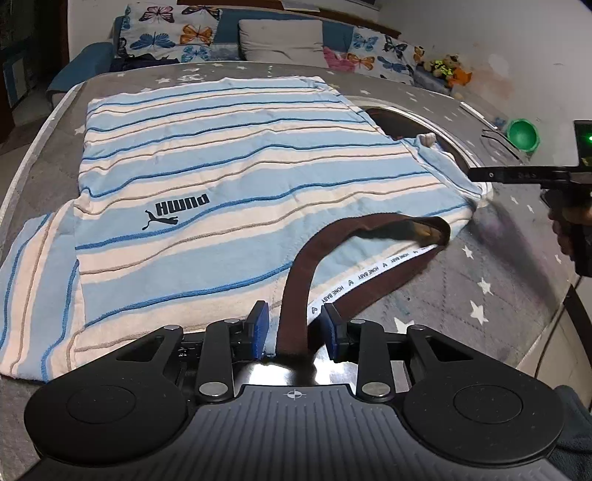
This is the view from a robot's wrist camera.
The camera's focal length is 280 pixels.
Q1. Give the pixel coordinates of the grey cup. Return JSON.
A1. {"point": null}

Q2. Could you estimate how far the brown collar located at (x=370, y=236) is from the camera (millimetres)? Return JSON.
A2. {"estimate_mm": 226}

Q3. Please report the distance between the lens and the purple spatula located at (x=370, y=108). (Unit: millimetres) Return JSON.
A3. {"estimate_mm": null}

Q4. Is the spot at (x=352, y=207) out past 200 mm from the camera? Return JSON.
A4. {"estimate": true}

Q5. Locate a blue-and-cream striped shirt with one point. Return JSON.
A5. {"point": [229, 192]}

